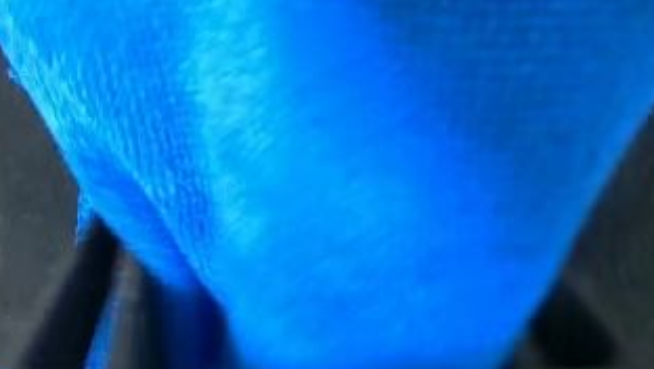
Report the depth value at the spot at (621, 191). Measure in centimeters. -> 14.5
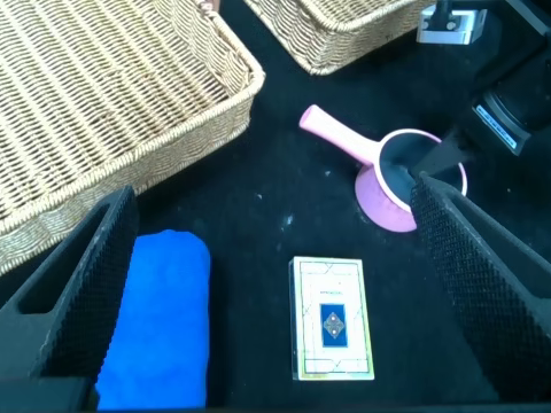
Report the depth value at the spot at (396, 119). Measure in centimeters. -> 42.2
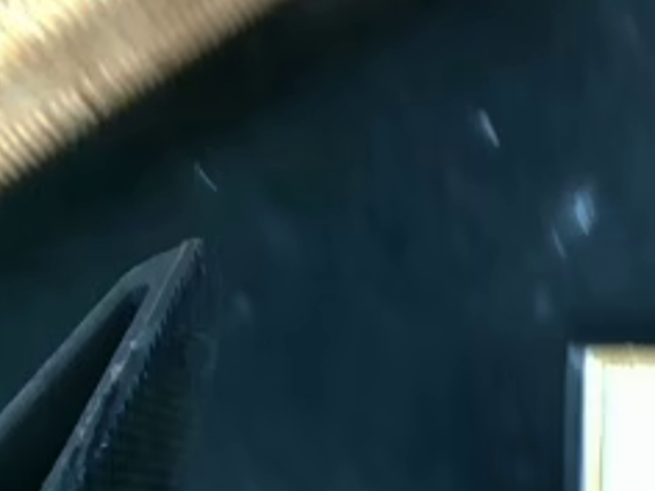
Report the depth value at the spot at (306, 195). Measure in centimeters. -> 24.0
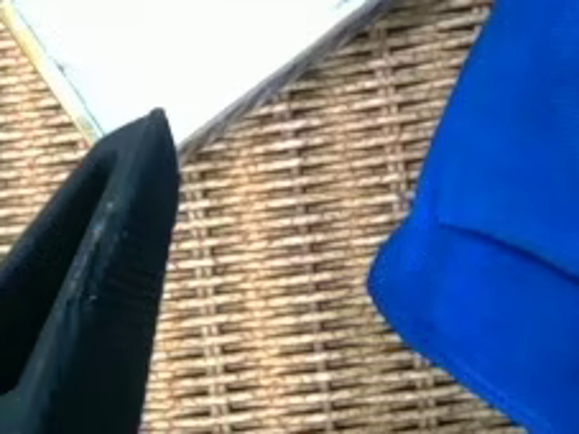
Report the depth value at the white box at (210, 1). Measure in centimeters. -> 21.1
